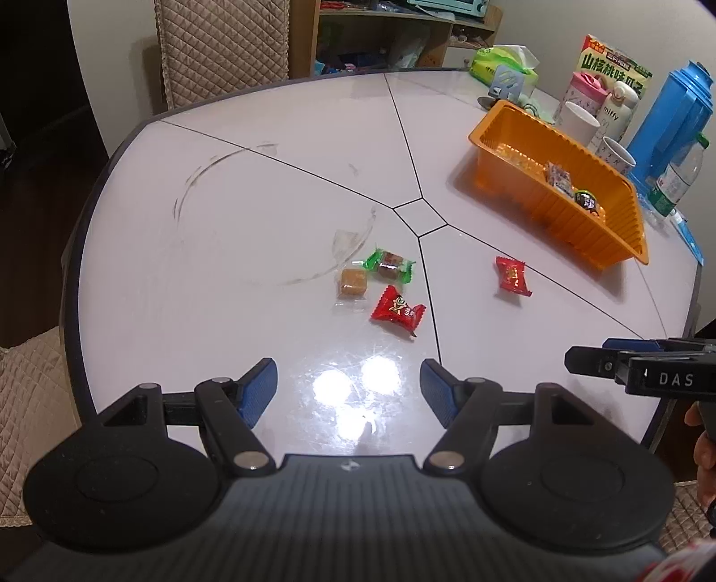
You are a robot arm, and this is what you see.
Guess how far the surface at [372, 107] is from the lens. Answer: 48.5 centimetres
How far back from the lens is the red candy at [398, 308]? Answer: 26.8 centimetres
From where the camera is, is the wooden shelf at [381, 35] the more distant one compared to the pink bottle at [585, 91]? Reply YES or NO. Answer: YES
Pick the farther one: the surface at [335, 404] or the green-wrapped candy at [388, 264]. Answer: the green-wrapped candy at [388, 264]
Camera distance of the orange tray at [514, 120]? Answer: 44.9 centimetres
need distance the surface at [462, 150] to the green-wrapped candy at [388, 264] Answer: 27.3 centimetres
